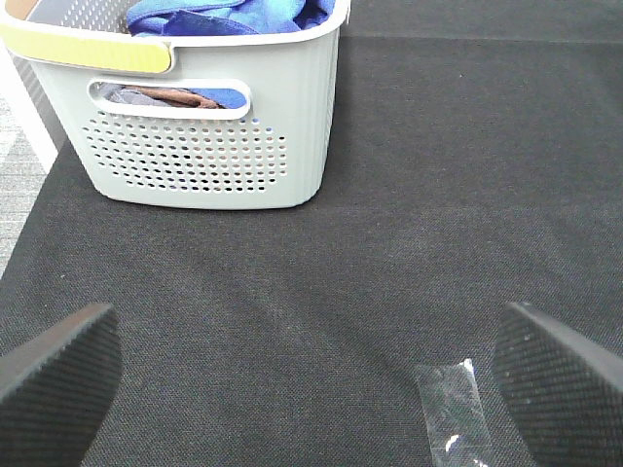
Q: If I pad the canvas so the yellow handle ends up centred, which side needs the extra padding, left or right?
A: Left
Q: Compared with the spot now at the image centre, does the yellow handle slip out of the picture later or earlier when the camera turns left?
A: Later
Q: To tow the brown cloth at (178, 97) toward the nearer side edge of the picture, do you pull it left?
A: Yes
